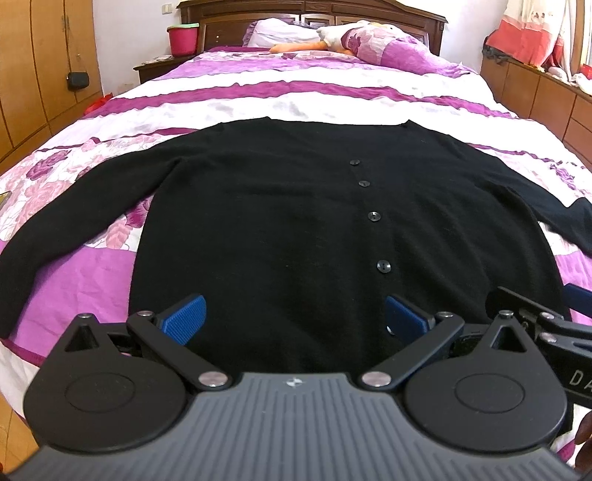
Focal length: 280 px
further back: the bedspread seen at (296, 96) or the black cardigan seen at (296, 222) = The bedspread.
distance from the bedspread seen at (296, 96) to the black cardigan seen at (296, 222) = 39.3 cm.
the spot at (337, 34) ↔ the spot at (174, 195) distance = 153.2 cm.
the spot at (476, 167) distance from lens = 34.9 cm.
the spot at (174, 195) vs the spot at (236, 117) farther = The spot at (236, 117).
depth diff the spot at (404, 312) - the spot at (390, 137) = -29.1 cm.
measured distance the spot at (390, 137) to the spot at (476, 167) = 14.5 cm.
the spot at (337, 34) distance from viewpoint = 127.5 cm.
